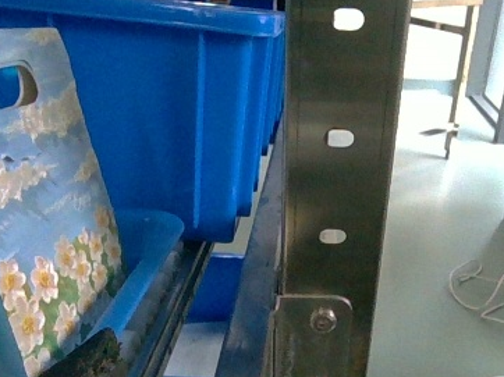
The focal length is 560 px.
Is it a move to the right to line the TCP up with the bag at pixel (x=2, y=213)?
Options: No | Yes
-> No
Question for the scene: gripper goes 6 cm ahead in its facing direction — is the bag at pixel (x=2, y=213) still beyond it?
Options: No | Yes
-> Yes
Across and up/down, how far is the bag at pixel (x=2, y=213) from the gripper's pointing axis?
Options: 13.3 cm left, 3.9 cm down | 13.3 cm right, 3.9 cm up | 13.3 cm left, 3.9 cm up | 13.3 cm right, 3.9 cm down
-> 13.3 cm left, 3.9 cm down
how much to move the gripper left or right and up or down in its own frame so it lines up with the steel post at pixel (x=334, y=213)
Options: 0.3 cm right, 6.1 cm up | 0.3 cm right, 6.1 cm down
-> 0.3 cm right, 6.1 cm down
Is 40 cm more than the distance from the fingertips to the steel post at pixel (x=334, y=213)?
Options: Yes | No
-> Yes
